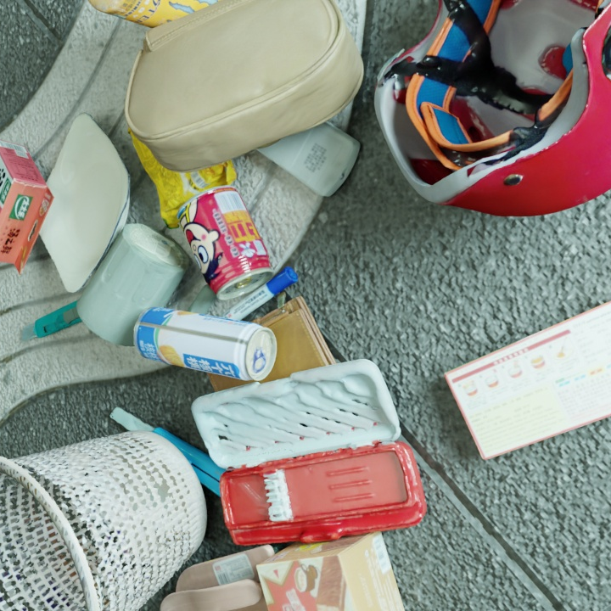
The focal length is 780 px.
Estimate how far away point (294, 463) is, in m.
0.691
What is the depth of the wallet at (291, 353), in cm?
74.9
